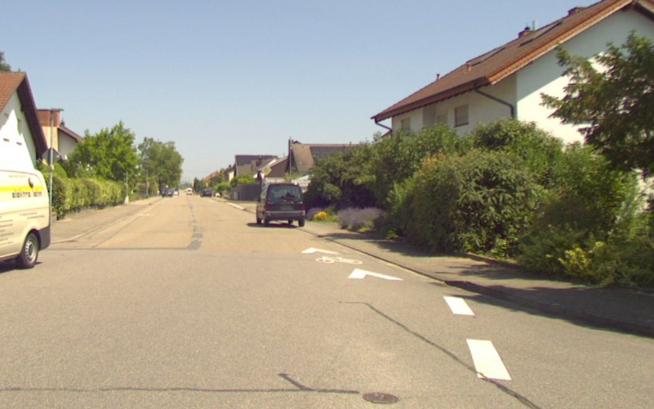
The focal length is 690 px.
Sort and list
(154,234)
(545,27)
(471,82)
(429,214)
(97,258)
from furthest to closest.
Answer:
(545,27)
(471,82)
(154,234)
(429,214)
(97,258)

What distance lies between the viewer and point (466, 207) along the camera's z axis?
53.8 ft

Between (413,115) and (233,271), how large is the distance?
24122mm

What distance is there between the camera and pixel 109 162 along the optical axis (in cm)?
5958

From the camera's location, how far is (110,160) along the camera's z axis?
57.8 m

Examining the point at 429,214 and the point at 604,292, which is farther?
the point at 429,214

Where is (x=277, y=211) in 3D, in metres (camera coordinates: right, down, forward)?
(-2.03, 0.28, 28.01)

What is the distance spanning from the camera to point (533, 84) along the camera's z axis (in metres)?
26.3

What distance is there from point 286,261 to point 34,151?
31537mm

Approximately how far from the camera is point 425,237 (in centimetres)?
1873

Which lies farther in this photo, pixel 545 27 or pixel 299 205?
pixel 545 27

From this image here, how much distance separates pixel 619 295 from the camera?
34.2ft

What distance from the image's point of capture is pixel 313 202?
3629 cm

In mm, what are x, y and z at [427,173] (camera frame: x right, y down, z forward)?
(2403, -769, 17844)

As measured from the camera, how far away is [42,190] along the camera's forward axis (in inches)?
484

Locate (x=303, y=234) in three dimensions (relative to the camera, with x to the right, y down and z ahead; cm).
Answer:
(-89, 105, 2538)

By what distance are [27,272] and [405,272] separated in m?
7.15

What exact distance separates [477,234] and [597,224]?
141 inches

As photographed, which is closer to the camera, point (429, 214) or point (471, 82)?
point (429, 214)

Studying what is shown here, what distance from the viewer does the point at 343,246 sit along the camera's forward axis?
2017 centimetres

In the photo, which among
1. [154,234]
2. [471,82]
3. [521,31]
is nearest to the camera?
[154,234]

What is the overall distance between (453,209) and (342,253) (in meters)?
2.90

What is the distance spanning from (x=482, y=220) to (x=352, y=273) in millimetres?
4779
